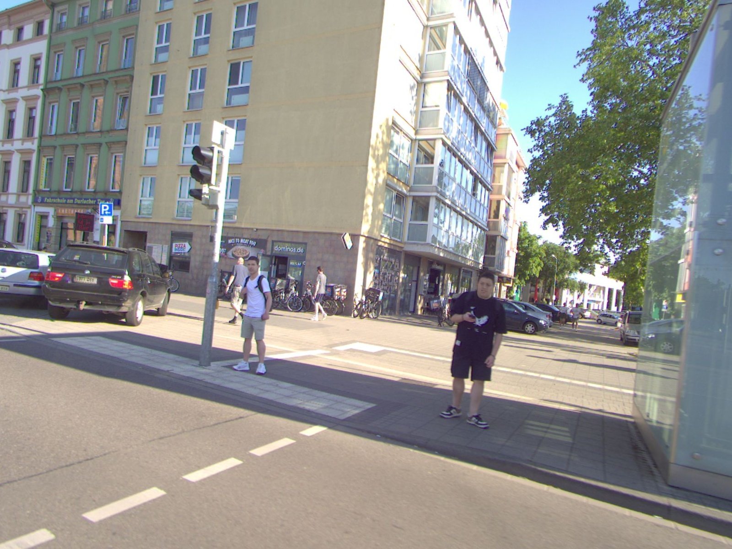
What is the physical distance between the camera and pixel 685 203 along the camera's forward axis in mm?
4514

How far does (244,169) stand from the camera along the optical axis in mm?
21503

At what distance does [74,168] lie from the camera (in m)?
28.0

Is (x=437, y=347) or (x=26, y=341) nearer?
(x=26, y=341)

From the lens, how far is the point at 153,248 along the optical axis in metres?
24.1

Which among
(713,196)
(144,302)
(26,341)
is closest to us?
(713,196)

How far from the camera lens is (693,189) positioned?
166 inches

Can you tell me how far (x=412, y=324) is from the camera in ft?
60.8

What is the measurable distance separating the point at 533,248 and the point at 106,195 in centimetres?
4566

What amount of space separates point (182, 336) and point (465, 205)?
66.1ft

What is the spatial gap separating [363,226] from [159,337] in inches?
409

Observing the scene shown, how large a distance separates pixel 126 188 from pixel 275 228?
10.9 meters

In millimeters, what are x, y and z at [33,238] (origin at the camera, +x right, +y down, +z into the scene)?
(-21805, -2294, 29801)

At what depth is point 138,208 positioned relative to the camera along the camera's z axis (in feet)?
82.2

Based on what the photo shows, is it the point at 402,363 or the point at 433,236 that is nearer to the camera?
the point at 402,363

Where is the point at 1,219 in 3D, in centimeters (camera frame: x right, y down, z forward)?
(-2564, -367, 3199)

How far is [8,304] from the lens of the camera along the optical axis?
12.2 meters

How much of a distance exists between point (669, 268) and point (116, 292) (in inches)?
388

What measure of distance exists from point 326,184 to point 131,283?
1067cm

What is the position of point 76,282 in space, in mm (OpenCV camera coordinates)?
(-6129, 161, 9594)

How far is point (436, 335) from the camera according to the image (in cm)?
1506

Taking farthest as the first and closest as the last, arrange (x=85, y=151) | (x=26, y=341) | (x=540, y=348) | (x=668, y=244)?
(x=85, y=151)
(x=540, y=348)
(x=26, y=341)
(x=668, y=244)

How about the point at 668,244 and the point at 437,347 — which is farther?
the point at 437,347
